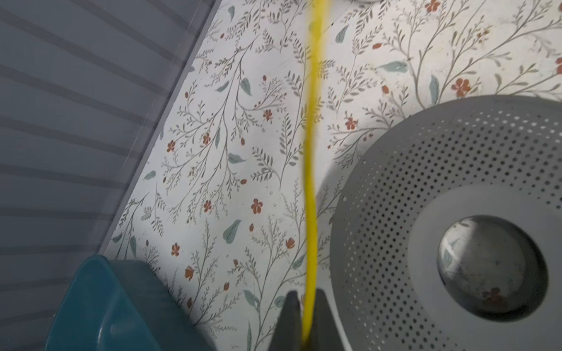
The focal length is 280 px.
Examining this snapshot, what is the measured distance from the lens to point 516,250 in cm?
19.7

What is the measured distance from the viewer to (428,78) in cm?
25.1

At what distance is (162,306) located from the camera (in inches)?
13.90

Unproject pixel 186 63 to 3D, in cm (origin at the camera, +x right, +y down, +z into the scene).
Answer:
(-16.3, -18.5, 48.9)

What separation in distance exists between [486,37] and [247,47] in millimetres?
291

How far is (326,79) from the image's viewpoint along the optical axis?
1.027 ft

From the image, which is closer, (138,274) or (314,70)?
(314,70)

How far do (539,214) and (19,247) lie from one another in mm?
608

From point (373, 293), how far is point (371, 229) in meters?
0.04

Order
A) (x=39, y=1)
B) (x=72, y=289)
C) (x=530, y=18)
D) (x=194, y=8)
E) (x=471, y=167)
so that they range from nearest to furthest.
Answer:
(x=471, y=167) < (x=530, y=18) < (x=39, y=1) < (x=72, y=289) < (x=194, y=8)

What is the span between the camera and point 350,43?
0.30 m

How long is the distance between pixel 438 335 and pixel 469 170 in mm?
95

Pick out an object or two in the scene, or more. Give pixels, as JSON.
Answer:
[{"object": "yellow cable", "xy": [312, 114]}]

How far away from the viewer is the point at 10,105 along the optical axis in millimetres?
371

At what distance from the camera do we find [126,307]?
43.1cm

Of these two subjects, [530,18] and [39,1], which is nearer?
[530,18]

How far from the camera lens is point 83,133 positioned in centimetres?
44.1

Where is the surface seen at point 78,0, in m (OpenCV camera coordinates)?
(-0.260, -0.214, 0.366)
